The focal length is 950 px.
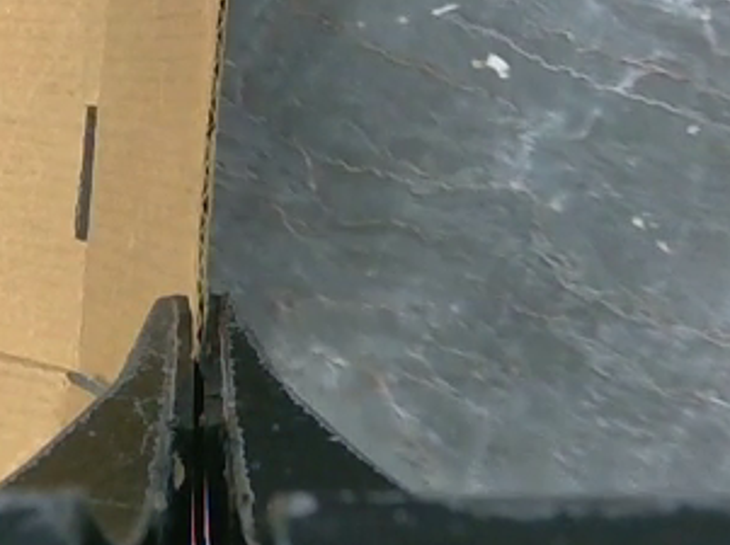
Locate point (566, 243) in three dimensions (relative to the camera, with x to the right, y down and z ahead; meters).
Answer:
(0.060, -0.009, 0.301)

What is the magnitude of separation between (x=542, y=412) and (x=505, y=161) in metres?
0.08

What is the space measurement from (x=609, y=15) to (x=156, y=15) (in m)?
0.16

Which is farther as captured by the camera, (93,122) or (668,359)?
(668,359)

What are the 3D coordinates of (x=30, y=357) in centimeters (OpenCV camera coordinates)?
(-7.8, 2.0, 21.4)

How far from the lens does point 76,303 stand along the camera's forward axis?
0.684 feet

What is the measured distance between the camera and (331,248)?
0.29 meters

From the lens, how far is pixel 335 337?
0.956ft

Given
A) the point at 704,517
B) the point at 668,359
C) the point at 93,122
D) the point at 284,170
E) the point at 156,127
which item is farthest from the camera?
the point at 668,359

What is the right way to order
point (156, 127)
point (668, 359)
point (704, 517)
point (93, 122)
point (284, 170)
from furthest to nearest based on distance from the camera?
point (668, 359) > point (284, 170) > point (93, 122) > point (156, 127) > point (704, 517)

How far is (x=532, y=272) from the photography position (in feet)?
0.98

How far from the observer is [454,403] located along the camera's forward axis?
29.9 cm

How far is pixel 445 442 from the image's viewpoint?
299 millimetres

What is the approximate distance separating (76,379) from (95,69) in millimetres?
71

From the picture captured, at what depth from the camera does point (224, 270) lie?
284 mm

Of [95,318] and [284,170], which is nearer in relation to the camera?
[95,318]

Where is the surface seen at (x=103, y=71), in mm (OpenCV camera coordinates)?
(-57, -44, 200)

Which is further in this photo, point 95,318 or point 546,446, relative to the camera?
point 546,446

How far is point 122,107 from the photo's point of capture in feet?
0.64

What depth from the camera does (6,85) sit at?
0.697 ft

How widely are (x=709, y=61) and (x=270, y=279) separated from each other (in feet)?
0.49

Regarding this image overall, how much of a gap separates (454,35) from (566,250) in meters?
0.07

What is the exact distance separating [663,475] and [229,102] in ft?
0.57
